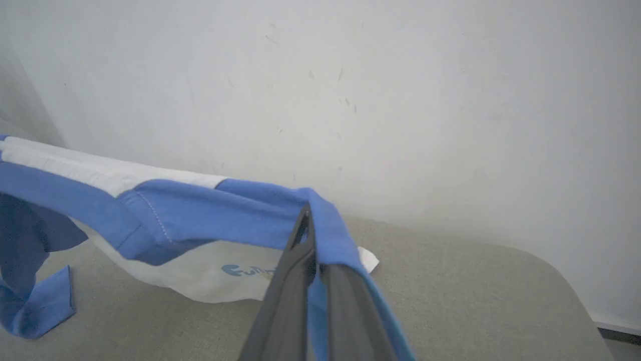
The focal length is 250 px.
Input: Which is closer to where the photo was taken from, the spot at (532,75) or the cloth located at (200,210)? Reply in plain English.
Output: The cloth located at (200,210), by the look of it.
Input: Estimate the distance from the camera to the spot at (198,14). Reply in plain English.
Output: 0.499m or so.
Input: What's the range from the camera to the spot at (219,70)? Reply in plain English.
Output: Close to 0.556m.
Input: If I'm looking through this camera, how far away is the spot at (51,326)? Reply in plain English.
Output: Estimated at 0.301m.
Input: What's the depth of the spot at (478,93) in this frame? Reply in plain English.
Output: 0.433m or so.
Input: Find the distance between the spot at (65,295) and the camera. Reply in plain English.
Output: Estimated at 0.335m.
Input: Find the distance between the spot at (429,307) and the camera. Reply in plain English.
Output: About 0.335m from the camera.
